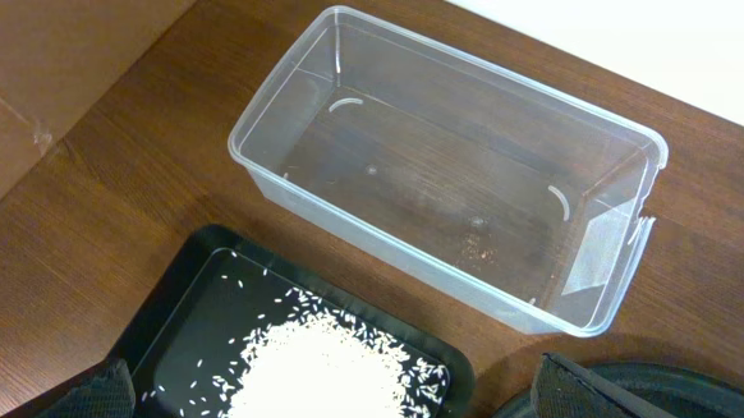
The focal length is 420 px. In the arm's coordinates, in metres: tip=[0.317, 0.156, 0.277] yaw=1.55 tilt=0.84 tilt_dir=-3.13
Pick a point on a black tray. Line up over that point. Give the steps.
Black tray: at (200, 312)
Where the gripper would land: (343, 393)
Gap right in the image ≈ -0.134 m
Gap up in the image ≈ 0.069 m
Image right, in the arm's axes = (cos(yaw), sin(yaw)) = (cos(1.55), sin(1.55)) = (0.021, 1.000)
Image up, in the arm's axes = (-sin(yaw), cos(yaw)) = (-1.000, 0.021)
Move = gap right * image right + gap up * image up = -0.134 * (0.021, 1.000) + 0.069 * (-1.000, 0.021) = (-0.072, -0.133) m
Goal = tip + move = (0.317, 0.156) + (-0.072, -0.133) = (0.245, 0.023) m
Length of the move = sqrt((-0.072)^2 + (-0.133)^2) = 0.151 m
Lined up before moving (within 0.02 m)? 0.151 >= 0.02, so no
